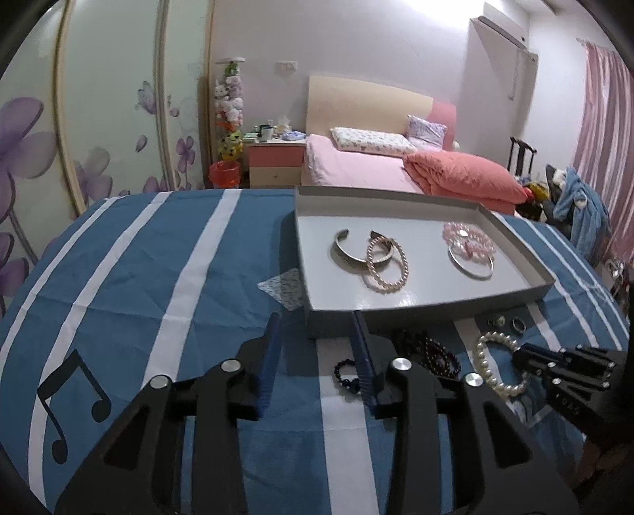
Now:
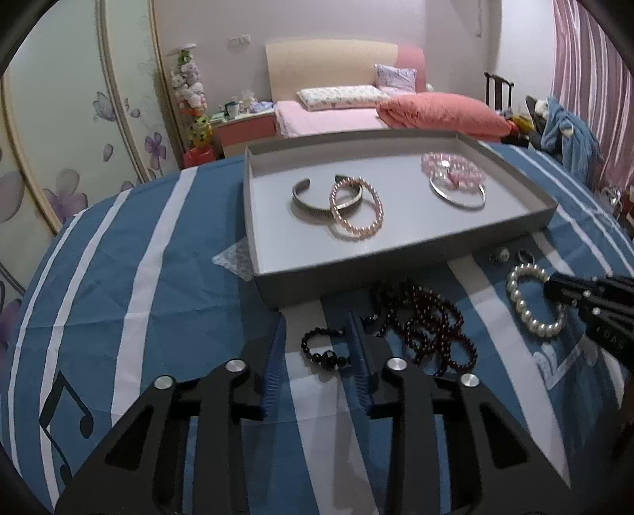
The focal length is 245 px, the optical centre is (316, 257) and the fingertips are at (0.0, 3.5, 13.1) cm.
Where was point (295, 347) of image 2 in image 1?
[327, 372]
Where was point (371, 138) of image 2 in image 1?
[402, 200]
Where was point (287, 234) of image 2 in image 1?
[329, 277]
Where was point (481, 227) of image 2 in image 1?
[485, 296]
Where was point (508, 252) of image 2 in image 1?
[504, 319]
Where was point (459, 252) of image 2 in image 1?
[464, 315]
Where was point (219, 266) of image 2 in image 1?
[264, 292]
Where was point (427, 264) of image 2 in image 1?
[438, 321]
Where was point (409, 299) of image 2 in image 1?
[422, 347]
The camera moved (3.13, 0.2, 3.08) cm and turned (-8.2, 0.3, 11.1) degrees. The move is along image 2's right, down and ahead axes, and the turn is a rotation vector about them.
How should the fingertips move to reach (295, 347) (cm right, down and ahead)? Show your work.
Match in image 1: (327, 372)
Lens distortion: too large to triangulate
Depth ~ 12.8 cm
Right of the camera ~ -1.1 cm
Down from the camera ~ 5.0 cm
From the fingertips = (right, down, depth) - fingertips = (-1.1, 5.0, 12.8) - (0.0, 3.5, 13.1) = (-1.1, 1.5, -0.3) cm
Between the fingers? maybe
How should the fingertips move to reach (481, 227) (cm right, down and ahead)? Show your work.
Match in image 1: (485, 296)
Lens distortion: too large to triangulate
Depth ~ 13.8 cm
Right of the camera ~ 11.2 cm
Down from the camera ~ -2.0 cm
From the fingertips = (right, down, depth) - fingertips = (11.2, -2.0, 13.8) - (0.0, 3.5, 13.1) = (11.2, -5.5, 0.7) cm
Between the fingers? no
